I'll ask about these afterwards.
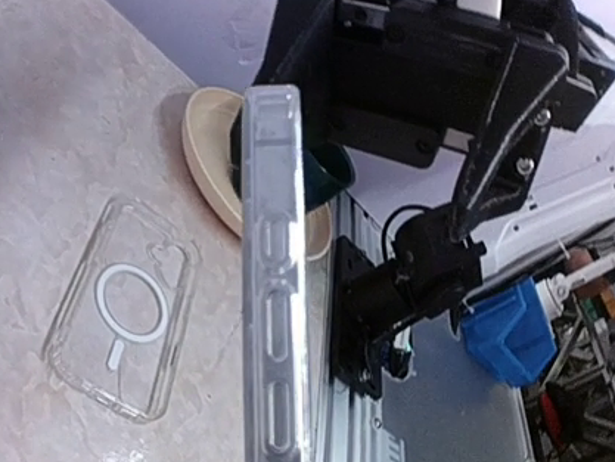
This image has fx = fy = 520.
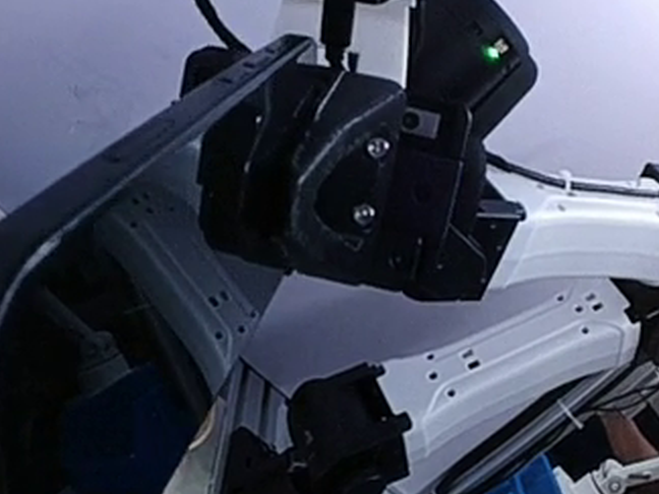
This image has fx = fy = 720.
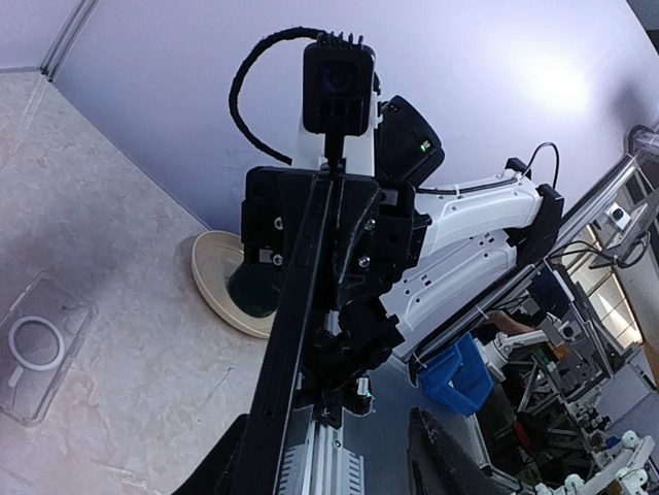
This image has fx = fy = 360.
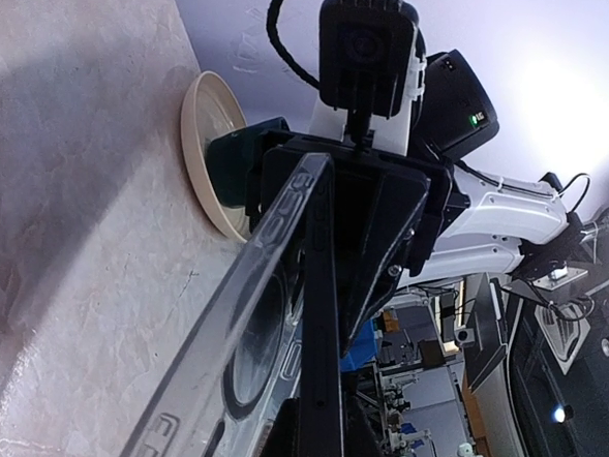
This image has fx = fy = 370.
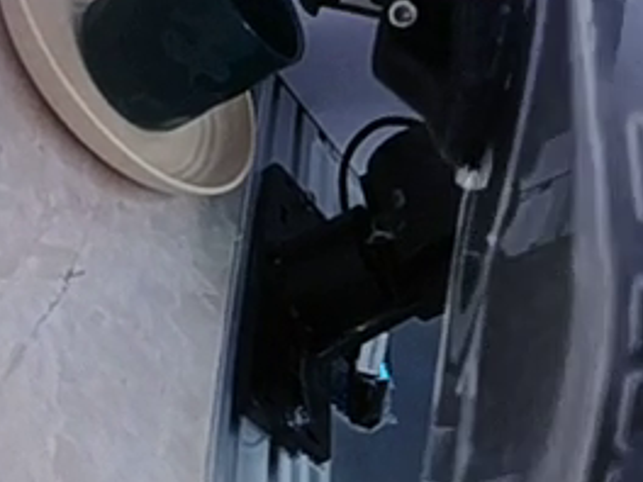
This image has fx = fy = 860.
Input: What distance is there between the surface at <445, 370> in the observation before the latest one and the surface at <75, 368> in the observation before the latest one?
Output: 3965 millimetres
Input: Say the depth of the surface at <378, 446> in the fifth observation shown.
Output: 515 millimetres
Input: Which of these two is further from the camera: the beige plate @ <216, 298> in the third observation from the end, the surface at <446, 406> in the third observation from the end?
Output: The surface at <446, 406> in the third observation from the end
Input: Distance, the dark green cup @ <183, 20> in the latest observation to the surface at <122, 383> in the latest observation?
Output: 166 millimetres
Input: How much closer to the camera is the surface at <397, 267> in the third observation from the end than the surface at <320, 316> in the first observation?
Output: 285 millimetres
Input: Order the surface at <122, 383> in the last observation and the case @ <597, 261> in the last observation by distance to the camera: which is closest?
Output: The case @ <597, 261> in the last observation
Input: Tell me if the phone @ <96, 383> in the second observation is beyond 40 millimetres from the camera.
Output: Yes
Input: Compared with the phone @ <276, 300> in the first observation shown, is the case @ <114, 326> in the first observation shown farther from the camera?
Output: Yes
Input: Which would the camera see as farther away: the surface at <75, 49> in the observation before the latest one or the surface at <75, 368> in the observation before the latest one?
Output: The surface at <75, 49> in the observation before the latest one
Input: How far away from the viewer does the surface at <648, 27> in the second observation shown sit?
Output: 617 millimetres
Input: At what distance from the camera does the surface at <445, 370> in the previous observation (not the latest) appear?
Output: 3479 millimetres
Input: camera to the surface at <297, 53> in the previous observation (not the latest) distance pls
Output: 489 millimetres
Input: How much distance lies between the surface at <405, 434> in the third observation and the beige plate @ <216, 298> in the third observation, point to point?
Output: 393 millimetres
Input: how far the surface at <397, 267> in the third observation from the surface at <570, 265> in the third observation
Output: 626 millimetres
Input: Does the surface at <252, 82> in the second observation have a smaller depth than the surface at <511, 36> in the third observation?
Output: Yes
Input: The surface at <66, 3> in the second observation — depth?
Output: 591 millimetres
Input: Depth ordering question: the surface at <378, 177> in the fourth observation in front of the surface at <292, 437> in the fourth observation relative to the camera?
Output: No
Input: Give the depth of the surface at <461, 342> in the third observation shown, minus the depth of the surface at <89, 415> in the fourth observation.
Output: 759 millimetres
